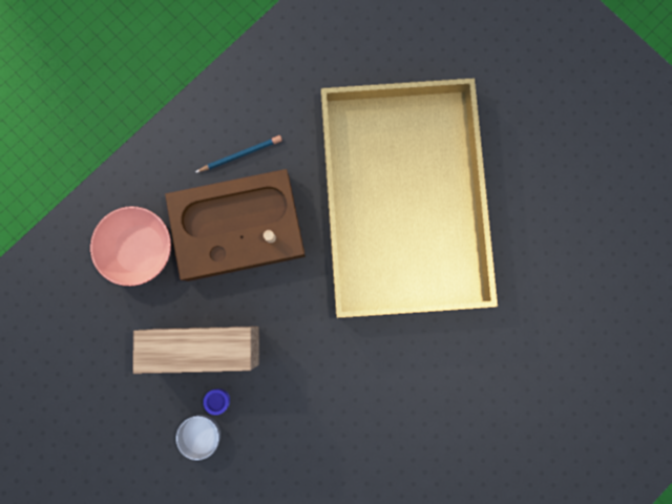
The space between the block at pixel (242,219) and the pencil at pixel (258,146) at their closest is 31 millimetres.
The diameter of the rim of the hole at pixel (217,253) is 23 millimetres.
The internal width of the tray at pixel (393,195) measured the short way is 207 millimetres.
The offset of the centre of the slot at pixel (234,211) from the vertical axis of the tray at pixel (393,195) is 244 millimetres.
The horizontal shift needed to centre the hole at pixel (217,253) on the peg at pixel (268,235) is 77 millimetres.
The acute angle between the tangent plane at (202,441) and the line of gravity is 90 deg.
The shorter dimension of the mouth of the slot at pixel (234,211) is 53 millimetres.
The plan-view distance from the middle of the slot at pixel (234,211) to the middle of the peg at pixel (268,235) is 64 millimetres.
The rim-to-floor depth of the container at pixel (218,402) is 14 millimetres.
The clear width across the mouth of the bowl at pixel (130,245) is 107 millimetres.
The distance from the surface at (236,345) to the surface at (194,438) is 169 millimetres.
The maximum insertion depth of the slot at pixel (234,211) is 15 millimetres.
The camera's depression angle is 84 deg.
